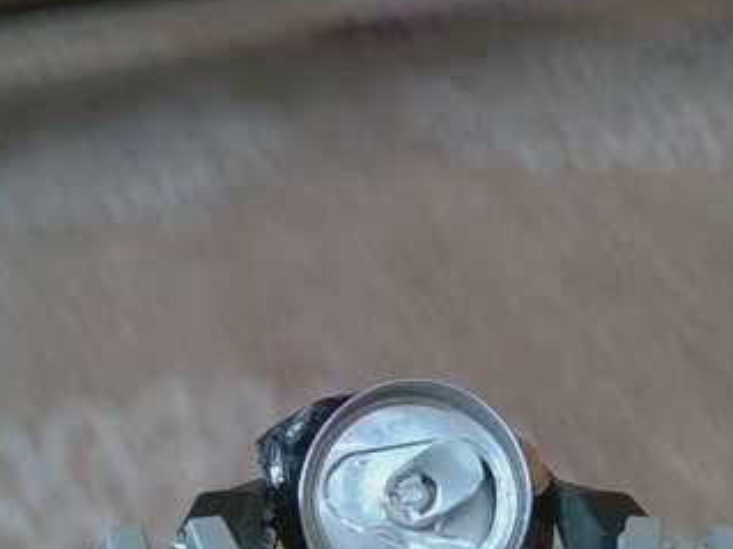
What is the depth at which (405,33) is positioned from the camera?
123.8 cm

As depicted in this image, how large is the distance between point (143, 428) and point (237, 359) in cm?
7.3

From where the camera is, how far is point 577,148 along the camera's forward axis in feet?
2.48

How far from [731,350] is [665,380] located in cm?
4.6

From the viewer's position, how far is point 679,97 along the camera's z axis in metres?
0.85

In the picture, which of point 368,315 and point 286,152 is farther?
point 286,152

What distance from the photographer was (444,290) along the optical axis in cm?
55.8

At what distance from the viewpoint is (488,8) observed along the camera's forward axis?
4.349ft

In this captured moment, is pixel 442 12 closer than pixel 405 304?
No

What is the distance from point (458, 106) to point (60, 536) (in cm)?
62.1

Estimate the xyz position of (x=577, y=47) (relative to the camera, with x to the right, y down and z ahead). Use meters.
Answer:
(0.250, -0.268, 1.065)

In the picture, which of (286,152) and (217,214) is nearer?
(217,214)

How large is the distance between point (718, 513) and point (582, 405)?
0.09 meters

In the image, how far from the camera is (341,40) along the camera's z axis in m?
1.24

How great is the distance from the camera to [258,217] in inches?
27.42

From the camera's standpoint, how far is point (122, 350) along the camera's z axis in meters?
0.53

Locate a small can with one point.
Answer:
(412, 485)

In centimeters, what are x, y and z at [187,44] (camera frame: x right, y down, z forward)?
(-26.6, -34.2, 134.5)
